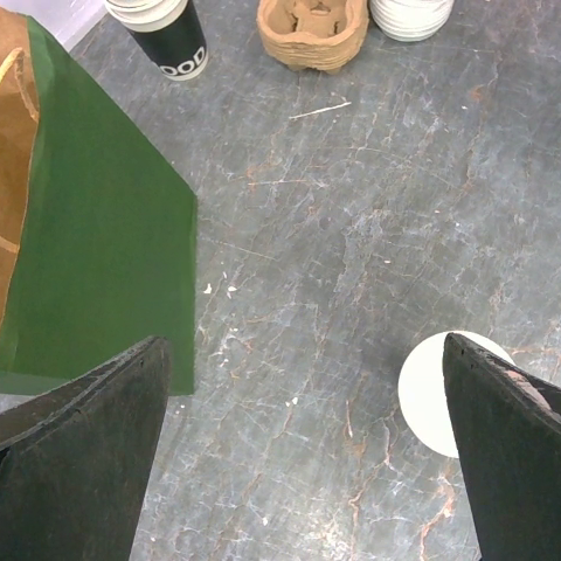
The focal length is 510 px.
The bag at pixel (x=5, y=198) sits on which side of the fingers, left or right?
Hmm, left.
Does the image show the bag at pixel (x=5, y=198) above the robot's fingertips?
Yes.
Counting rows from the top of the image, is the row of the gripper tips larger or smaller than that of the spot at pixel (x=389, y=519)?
The row number is smaller for the gripper tips.
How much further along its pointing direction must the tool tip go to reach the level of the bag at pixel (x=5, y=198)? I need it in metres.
The bag at pixel (x=5, y=198) is 0.235 metres ahead.
